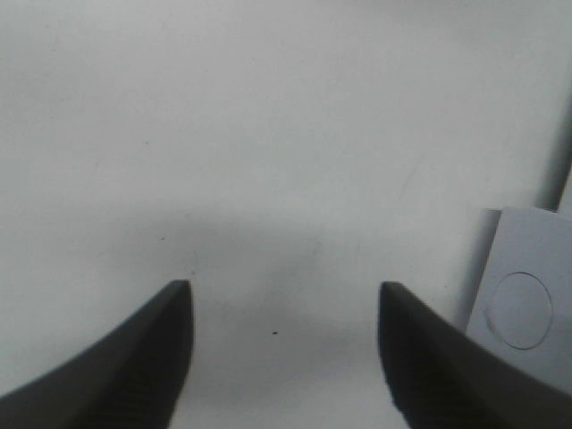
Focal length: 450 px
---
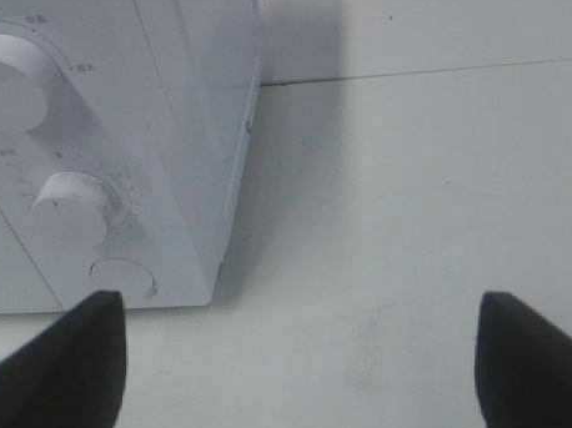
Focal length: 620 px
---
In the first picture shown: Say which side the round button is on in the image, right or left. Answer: right
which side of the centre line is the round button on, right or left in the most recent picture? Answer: left
